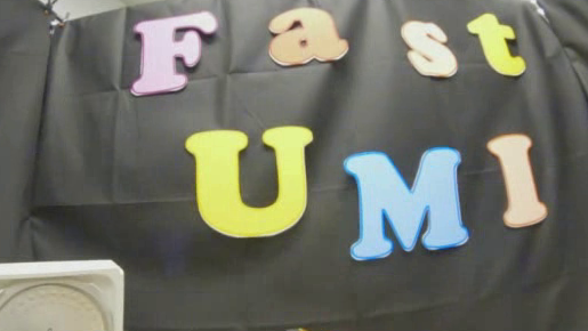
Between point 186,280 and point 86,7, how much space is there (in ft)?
8.188

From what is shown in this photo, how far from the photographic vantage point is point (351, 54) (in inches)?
42.86

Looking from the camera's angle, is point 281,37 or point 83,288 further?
point 281,37

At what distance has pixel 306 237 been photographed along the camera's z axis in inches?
36.57

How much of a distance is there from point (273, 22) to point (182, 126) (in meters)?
0.509

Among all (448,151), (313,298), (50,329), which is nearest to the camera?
(50,329)

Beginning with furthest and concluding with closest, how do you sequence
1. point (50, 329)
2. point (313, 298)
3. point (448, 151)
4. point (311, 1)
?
1. point (311, 1)
2. point (448, 151)
3. point (313, 298)
4. point (50, 329)

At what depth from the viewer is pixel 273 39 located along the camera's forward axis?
1119mm

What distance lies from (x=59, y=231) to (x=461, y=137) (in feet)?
4.104

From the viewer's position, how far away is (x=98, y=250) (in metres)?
0.898

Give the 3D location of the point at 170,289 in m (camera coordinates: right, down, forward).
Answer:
(-0.314, 0.377, 0.874)

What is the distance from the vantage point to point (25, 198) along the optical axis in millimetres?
944

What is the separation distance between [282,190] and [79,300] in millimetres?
605

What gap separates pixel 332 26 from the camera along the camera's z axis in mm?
1127

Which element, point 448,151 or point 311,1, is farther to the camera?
point 311,1

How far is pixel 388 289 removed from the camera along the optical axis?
0.902 m

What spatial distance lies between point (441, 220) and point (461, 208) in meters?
0.076

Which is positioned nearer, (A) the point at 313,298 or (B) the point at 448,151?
(A) the point at 313,298

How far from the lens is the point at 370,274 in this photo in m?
0.910

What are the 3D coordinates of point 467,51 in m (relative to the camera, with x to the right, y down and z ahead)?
(0.619, -0.429, 1.098)

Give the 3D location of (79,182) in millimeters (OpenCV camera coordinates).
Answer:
(-649, 55, 969)

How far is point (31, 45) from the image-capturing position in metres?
1.034

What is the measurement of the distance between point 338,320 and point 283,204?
0.378 meters
